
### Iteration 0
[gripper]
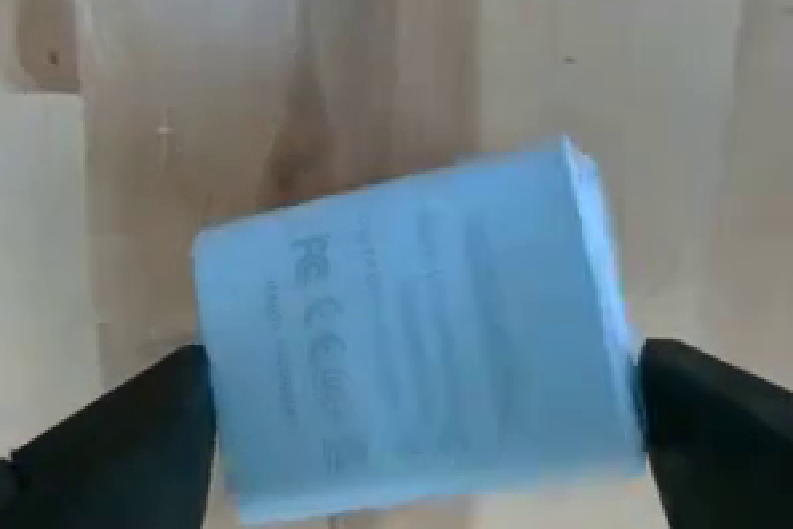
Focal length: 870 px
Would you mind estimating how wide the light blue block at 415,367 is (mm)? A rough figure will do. 48

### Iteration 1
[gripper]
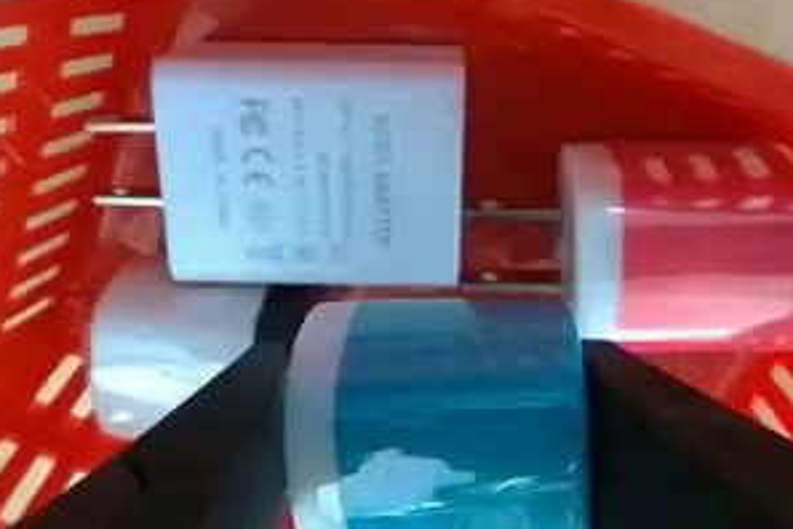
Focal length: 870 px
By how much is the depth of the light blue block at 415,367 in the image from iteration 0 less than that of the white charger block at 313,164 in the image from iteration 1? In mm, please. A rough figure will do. 37
